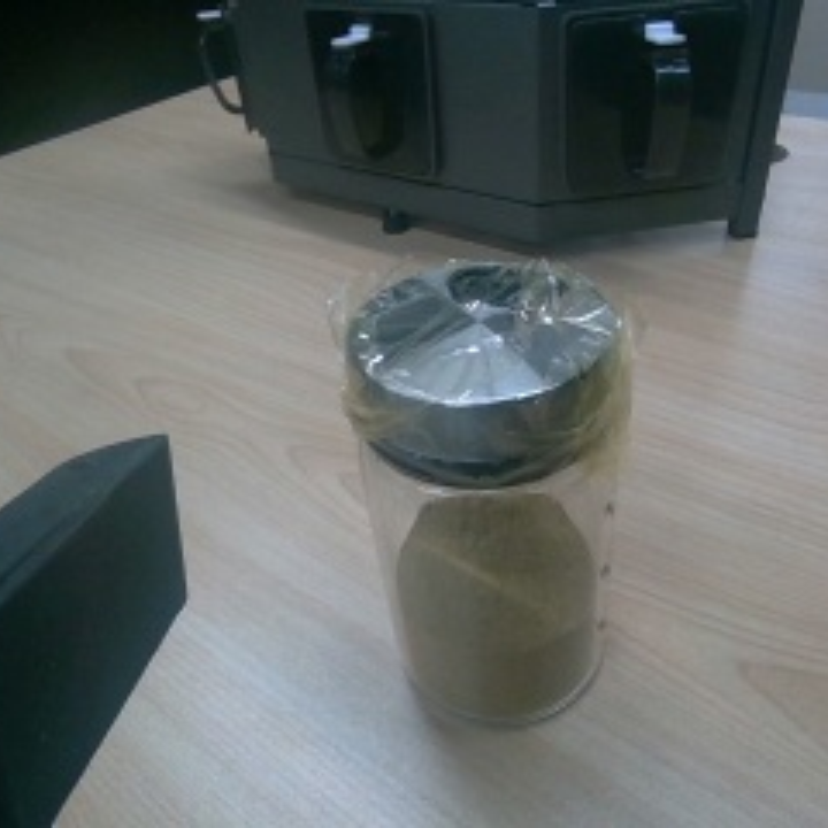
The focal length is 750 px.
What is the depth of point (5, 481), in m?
0.298
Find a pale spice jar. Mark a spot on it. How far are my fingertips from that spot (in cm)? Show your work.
Where the fingertips would meet: pixel (516, 457), depth ≈ 11.2 cm
Pale spice jar: pixel (488, 501), depth ≈ 14.8 cm
Forward = object depth − fingertip depth = 14.8 − 11.2 = 3.6 cm
Right of the fingertips ≈ -0.3 cm
Down from the fingertips ≈ 1.1 cm
Total distance = √(forward² + right² + down²) = √(3.6² + (-0.3)² + 1.1²) = 3.8 cm
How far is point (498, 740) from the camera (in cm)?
19.2
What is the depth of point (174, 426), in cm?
31.7
